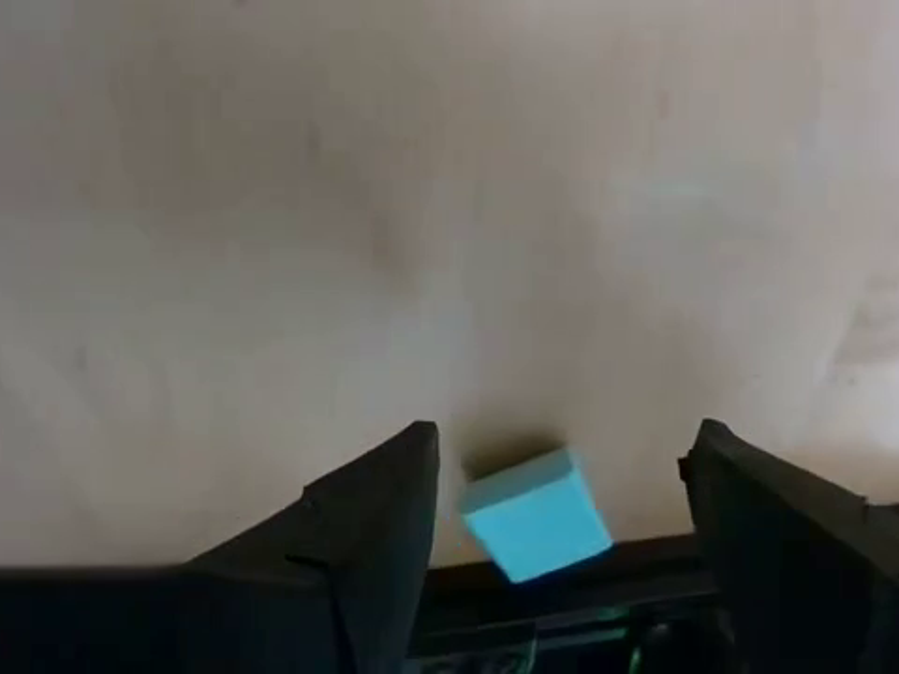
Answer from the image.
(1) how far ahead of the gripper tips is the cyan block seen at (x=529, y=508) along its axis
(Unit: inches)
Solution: 1.2 inches
